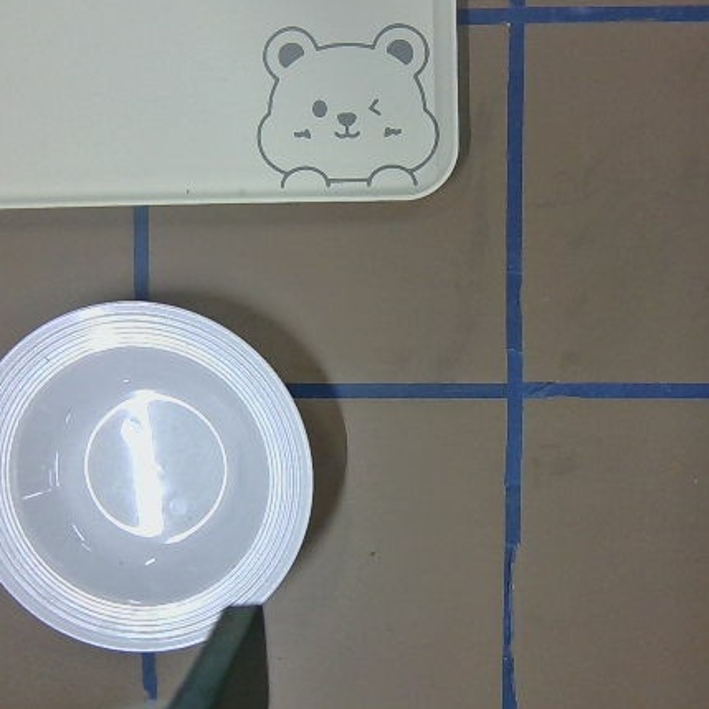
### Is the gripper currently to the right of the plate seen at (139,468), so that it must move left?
yep

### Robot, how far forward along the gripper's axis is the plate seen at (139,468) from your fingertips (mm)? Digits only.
341

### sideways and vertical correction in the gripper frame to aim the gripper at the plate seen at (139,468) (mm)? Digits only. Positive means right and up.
(-210, -65)

